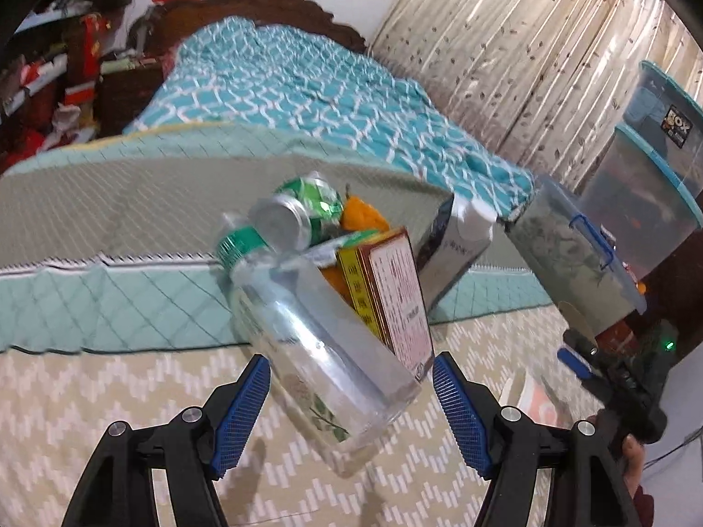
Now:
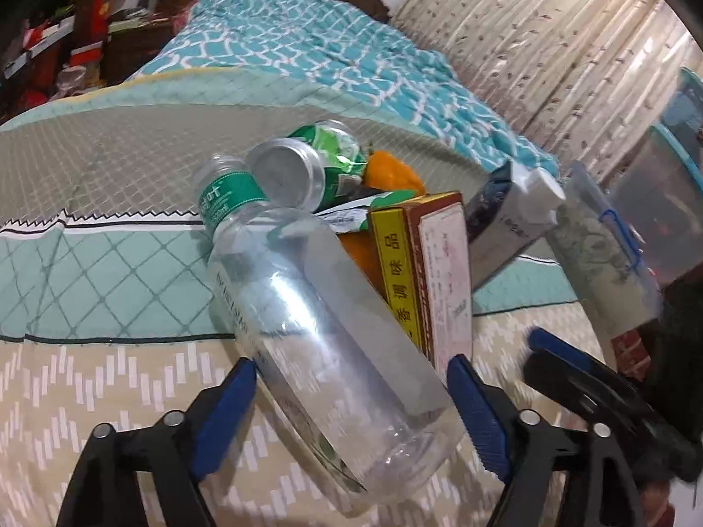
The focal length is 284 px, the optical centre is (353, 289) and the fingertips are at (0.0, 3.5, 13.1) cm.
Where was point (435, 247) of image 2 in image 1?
[383, 271]
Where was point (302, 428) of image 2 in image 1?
[306, 406]
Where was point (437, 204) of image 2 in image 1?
[385, 241]
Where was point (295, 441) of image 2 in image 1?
[299, 416]
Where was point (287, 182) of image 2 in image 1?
[282, 228]
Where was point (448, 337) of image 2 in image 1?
[404, 334]
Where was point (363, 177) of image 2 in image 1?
[340, 220]
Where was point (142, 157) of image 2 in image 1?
[161, 207]
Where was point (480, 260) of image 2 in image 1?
[435, 275]
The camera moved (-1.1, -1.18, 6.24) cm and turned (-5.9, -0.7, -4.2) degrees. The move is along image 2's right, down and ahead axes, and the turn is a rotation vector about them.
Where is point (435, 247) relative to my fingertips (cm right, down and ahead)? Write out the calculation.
Match in image 1: (383, 271)
Lens distortion: small
Corrected for the turn = (383, 271) rotated by (5.9, 0.7, 4.2) degrees = (389, 244)
Shift in x = 389 - 435 = -46 px
Pixels from centre = 389 - 353 = 36 px
Depth = (focal length · move right - pixels from centre · move ahead) / shift = (284 · (-1.1) - 36 · 6.24) / (-46) = (-312.4 - 224.64) / (-46) = -537.04 / (-46) = 11.7 cm
Right of the camera = (x - centre x) · depth / focal length = (435 - 353) · 11.7 / 284 = 3.4 cm
Down from the camera = (y - centre y) · depth / focal length = (247 - 289) · 11.7 / 284 = -1.7 cm
Offset = (right, down, depth) - fingertips = (3.4, -1.7, 11.7) - (0.0, 3.5, 13.1) = (3.4, -5.2, -1.4) cm
Would closing now pinch that exact spot? no
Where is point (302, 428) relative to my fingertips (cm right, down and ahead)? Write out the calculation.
Match in image 1: (306, 406)
Lens distortion: too large to triangulate
Depth ≈ 9.9 cm
Right of the camera ≈ -2.0 cm
Down from the camera ≈ 5.3 cm
Offset = (right, down, depth) - fingertips = (-2.0, 5.3, 9.9) - (0.0, 3.5, 13.1) = (-2.0, 1.8, -3.2) cm
Would closing now pinch that exact spot? maybe
